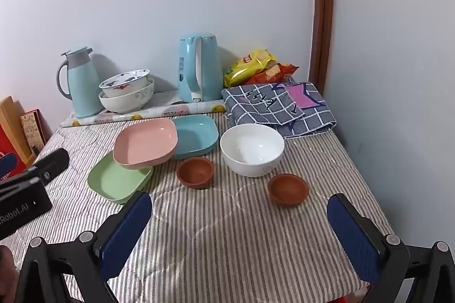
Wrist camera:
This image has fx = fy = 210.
If the photo were rotated 180 degrees, which side would the pale blue thermos jug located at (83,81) end up on, right or left? -> Right
Suppose the blue kettle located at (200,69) is dragged straight away from the pale blue thermos jug. Which way does it move in the camera's view, left or right? -> Right
